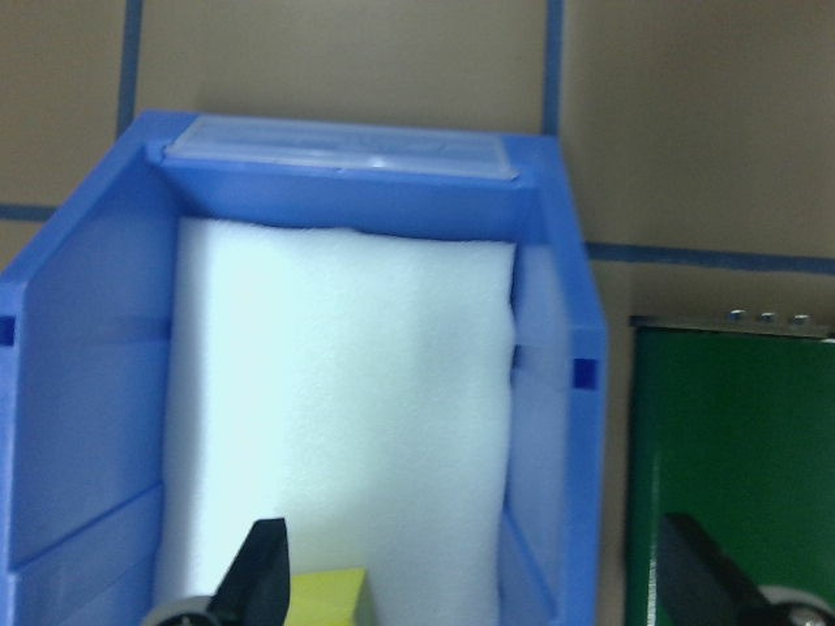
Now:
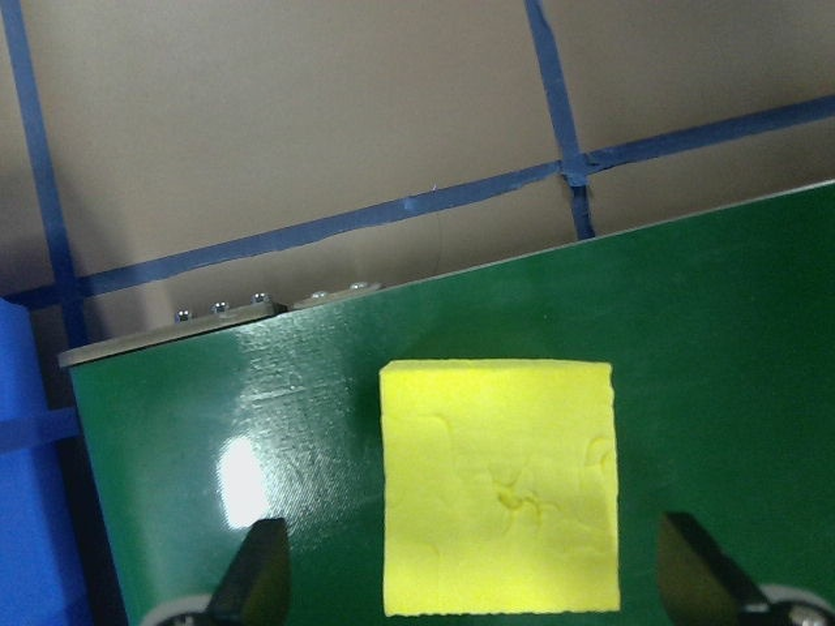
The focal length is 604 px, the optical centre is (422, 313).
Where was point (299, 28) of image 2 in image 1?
out of view
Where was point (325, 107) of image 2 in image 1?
out of view
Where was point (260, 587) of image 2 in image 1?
on the gripper
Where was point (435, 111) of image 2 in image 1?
out of view
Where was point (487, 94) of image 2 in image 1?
out of view
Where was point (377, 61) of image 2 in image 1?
out of view
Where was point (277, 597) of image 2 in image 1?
on the gripper
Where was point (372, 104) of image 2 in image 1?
out of view
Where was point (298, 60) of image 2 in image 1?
out of view
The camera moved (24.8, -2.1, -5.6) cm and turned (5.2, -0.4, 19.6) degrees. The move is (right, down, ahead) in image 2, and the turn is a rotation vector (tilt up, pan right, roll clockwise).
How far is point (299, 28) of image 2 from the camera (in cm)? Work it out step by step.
In image 1: out of view, so can't triangulate
Depth: about 33.7 cm
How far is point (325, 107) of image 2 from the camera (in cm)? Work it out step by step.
In image 1: out of view, so can't triangulate
Depth: about 33.3 cm
